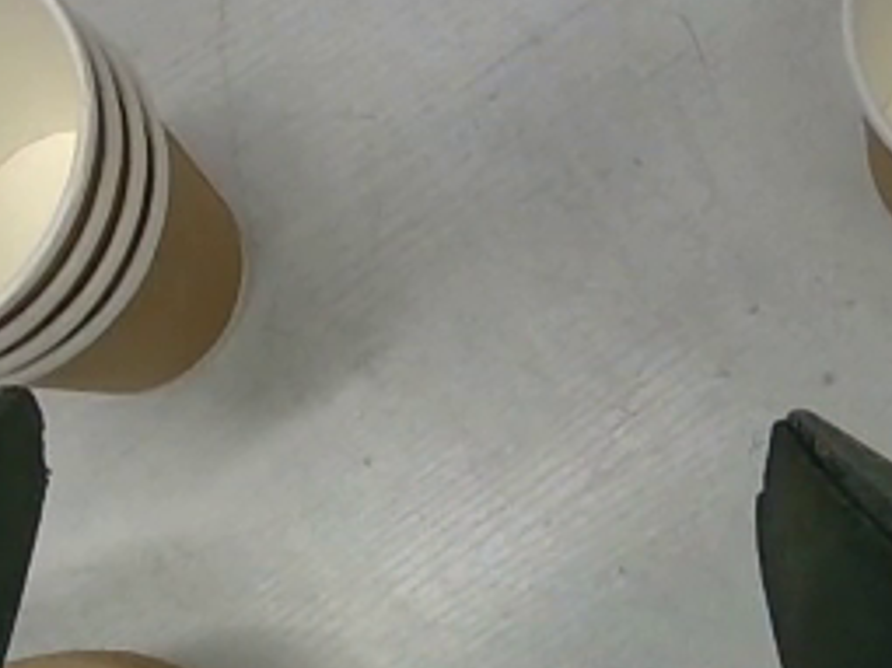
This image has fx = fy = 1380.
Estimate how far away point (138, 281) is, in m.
0.288
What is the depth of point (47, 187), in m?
0.347
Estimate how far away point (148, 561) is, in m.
0.366
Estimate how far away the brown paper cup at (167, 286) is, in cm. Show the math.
Real span: about 5.7 cm
Edges: (110, 393), (218, 193)
Span in pixels = sqrt((218 - 110)^2 + (393 - 193)^2) = 227 px
Distance from the camera = focal length * real span / span in pixels = 1380 * 5.7 / 227 = 34.7 cm
